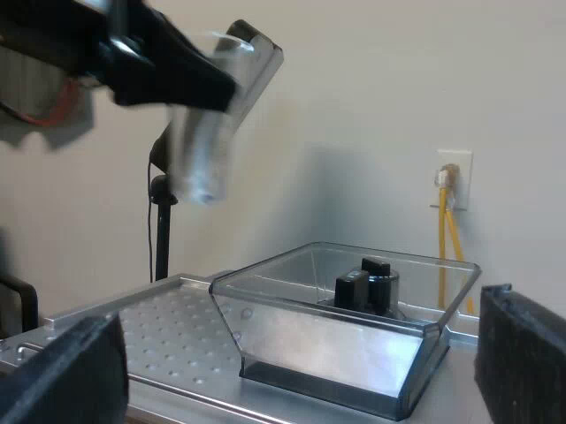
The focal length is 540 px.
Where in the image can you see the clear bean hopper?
[355, 340]

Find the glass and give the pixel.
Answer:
(208,132)

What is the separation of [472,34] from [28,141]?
55.84 inches

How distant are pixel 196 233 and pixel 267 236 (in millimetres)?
226

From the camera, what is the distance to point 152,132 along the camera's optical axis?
1.508m

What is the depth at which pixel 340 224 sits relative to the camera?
1265 millimetres

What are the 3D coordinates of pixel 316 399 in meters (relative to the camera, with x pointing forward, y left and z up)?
(0.298, -0.014, -0.098)

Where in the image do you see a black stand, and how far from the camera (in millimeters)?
(161, 230), 1086 millimeters

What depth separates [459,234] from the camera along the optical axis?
1.128 m

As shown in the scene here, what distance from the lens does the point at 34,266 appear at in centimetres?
184.5

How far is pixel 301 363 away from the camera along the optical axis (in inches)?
11.76

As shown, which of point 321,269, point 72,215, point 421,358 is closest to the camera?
point 421,358

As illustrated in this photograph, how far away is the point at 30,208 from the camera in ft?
5.988

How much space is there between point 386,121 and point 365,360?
961 mm

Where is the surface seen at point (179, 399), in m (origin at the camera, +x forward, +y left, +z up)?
(0.286, 0.058, -0.094)

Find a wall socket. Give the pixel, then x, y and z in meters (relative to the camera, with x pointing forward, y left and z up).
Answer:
[453, 172], at (1.110, -0.332, 0.100)

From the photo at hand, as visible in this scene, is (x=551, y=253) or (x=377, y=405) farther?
(x=551, y=253)

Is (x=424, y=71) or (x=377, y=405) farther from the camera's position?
(x=424, y=71)

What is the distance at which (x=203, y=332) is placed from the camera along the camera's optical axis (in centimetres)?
38.5

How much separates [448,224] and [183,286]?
0.728 meters

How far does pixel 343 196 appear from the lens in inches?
49.34
